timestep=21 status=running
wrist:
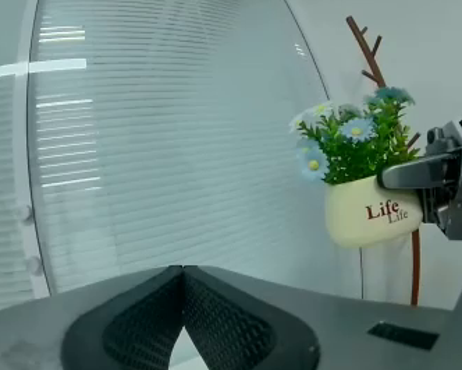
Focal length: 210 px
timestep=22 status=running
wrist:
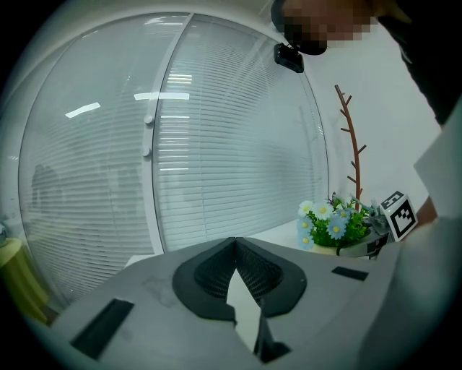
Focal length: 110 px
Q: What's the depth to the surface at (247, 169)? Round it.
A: 0.42 m
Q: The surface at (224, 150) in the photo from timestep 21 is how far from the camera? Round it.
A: 0.54 m
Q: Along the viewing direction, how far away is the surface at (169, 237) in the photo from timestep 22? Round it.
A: 0.33 m
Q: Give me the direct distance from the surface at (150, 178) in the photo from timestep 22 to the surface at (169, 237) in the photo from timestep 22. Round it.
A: 0.21 m
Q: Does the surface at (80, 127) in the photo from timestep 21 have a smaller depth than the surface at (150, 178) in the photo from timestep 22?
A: no
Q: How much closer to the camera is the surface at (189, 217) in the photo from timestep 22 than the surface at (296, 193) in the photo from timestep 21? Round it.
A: 0.32 m
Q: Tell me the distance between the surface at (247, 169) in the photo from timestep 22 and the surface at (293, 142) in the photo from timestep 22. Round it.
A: 0.33 m
